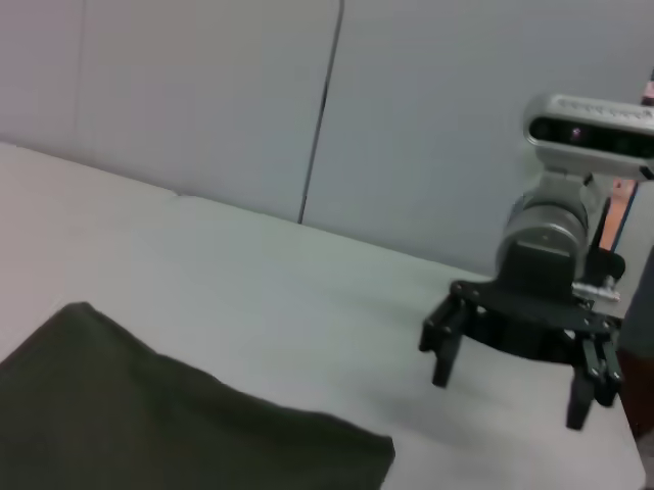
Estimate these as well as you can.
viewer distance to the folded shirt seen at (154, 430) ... 40 centimeters.
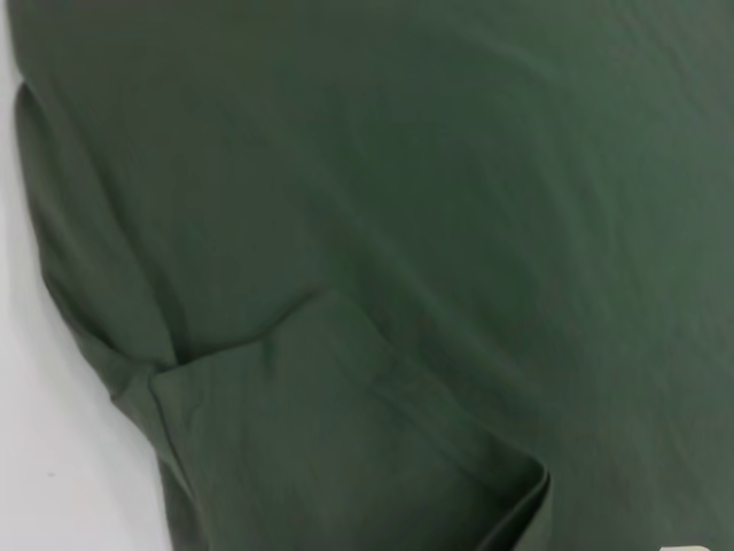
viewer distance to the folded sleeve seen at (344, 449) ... 24 centimeters.
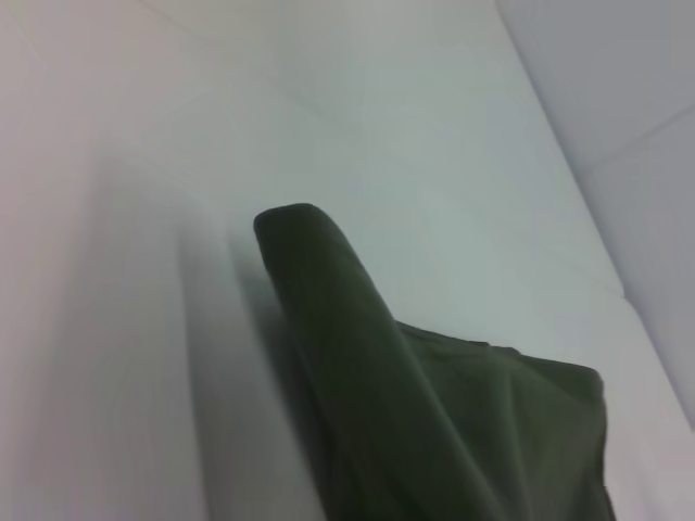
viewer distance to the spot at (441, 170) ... 54 centimeters.
